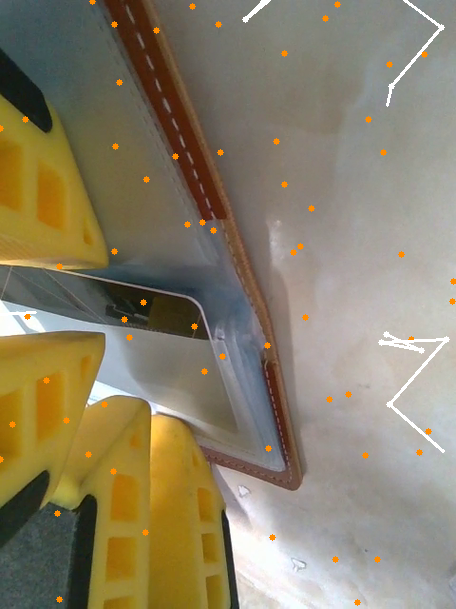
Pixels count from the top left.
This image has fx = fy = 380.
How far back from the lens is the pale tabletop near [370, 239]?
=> 0.068 m
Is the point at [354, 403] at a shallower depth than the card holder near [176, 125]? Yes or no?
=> no
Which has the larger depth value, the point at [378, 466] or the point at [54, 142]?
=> the point at [378, 466]
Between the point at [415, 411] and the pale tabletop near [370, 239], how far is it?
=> 0.044 m
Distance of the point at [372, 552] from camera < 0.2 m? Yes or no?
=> yes
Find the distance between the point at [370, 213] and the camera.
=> 0.065 m
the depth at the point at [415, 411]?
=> 0.085 m
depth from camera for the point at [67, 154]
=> 0.070 m
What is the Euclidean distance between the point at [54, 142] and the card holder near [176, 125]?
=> 0.022 m
